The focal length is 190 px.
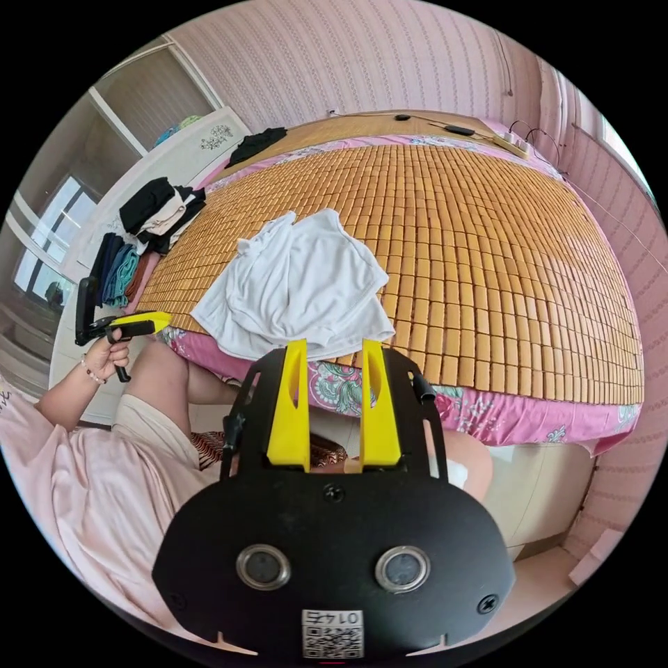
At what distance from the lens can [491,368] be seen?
0.212 m

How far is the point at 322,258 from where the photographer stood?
341 millimetres

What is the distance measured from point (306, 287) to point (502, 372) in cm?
33.0

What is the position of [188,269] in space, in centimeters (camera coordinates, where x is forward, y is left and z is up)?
(50.2, 46.8, 22.8)

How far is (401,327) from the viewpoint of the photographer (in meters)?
0.266

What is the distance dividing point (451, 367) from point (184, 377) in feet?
2.018

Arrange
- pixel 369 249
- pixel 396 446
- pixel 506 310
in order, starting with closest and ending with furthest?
pixel 396 446 → pixel 506 310 → pixel 369 249

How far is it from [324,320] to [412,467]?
0.845ft

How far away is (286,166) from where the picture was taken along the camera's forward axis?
24.12 inches

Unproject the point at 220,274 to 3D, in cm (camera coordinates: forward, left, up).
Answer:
(42.2, 28.3, 16.4)

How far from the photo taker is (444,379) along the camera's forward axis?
0.744 ft

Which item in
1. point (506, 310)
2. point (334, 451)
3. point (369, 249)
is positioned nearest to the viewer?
point (506, 310)

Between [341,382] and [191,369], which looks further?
[191,369]

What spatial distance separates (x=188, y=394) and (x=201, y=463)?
0.265 metres

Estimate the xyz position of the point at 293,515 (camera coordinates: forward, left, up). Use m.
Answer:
(0.038, 0.011, -0.045)

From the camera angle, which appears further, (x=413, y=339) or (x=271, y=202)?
(x=271, y=202)

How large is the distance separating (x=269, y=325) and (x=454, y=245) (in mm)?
354

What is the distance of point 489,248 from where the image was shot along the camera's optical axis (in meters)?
0.263

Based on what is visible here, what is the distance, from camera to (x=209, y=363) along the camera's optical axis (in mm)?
386

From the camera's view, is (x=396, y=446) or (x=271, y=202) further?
(x=271, y=202)

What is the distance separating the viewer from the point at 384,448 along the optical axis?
0.199 feet

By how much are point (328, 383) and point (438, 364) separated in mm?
154

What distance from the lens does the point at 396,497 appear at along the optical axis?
0.042 meters
